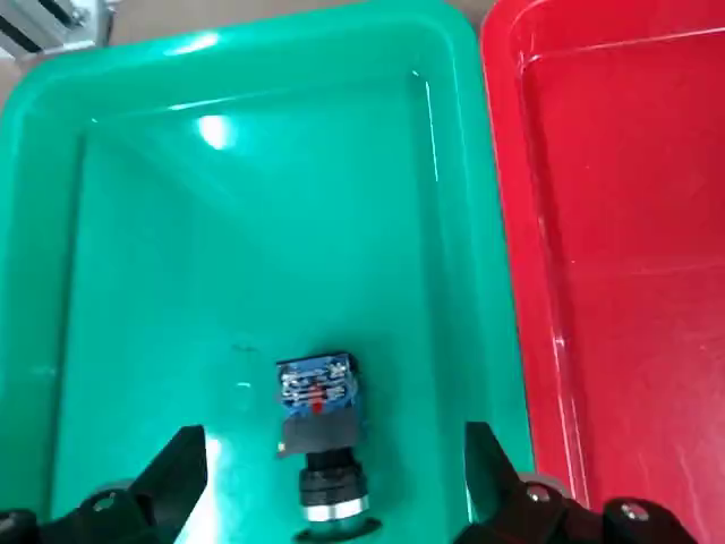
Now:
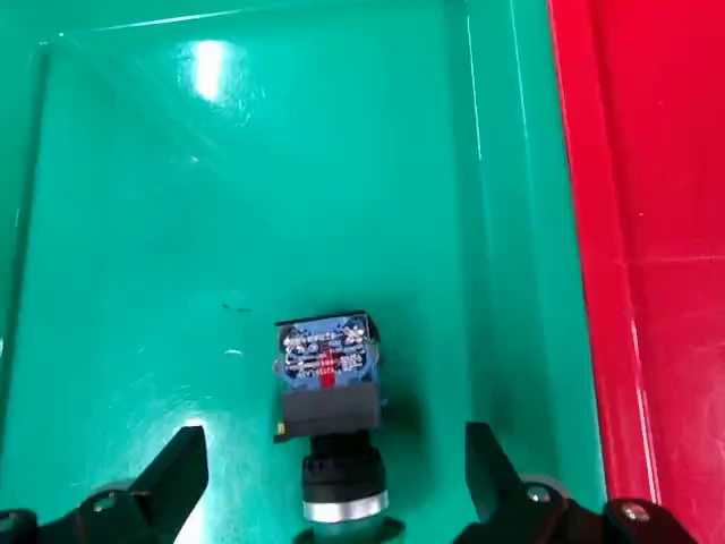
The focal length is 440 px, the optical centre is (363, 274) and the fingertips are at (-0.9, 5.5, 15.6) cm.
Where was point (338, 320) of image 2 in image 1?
[324, 359]
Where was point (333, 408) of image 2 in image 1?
[322, 430]
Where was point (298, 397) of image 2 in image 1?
[294, 422]
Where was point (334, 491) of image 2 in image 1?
[324, 496]
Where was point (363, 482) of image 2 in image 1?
[348, 488]
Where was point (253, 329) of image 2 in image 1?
[258, 365]
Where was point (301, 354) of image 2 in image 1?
[296, 387]
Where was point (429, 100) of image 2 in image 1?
[398, 166]
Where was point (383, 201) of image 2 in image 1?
[361, 253]
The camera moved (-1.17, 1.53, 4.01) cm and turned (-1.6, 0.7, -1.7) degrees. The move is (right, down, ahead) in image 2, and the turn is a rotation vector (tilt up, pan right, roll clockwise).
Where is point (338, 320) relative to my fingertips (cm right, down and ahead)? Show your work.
Same point in image 1: (324, 359)
Lens distortion: small
With the camera's turn undone = (324, 359) rotated by (1.6, -0.7, 1.7) degrees = (316, 345)
Disparity in y = 345 - 320 = 25 px
Pixels from centre = 345 - 274 = 71 px
Depth = (focal length * move down - pixels from centre * move ahead) / disparity = (440 * 1.53 - 71 * 4.01) / 25 = (673.2 - 284.71) / 25 = 388.49 / 25 = 15.5 cm
Right of the camera = (x - centre x) * depth / focal length = (338 - 363) * 15.5 / 440 = -0.9 cm
Down from the camera = (y - centre y) * depth / focal length = (320 - 274) * 15.5 / 440 = 1.6 cm
Offset = (right, down, depth) - fingertips = (-0.9, 1.6, 15.5) - (-0.9, 5.5, 15.6) = (0.0, -3.9, -0.1) cm
If I closed now, would that point be between the fingertips? no
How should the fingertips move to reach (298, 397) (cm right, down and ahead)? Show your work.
Same point in image 1: (294, 422)
Lens distortion: small
With the camera's turn undone = (294, 422) rotated by (1.6, -0.7, 1.7) degrees = (285, 407)
Disparity in x = 285 - 298 = -13 px
Pixels from centre = 285 - 363 = -78 px
Depth = (focal length * move right - pixels from centre * move ahead) / disparity = (440 * (-1.17) - (-78) * 4.01) / (-13) = (-514.8 - (-312.78)) / (-13) = -202.02 / (-13) = 15.5 cm
Right of the camera = (x - centre x) * depth / focal length = (298 - 363) * 15.5 / 440 = -2.3 cm
Down from the camera = (y - centre y) * depth / focal length = (397 - 274) * 15.5 / 440 = 4.3 cm
Offset = (right, down, depth) - fingertips = (-2.3, 4.3, 15.5) - (-0.9, 5.5, 15.6) = (-1.4, -1.2, -0.1) cm
If I closed now, would that point be between the fingertips? maybe
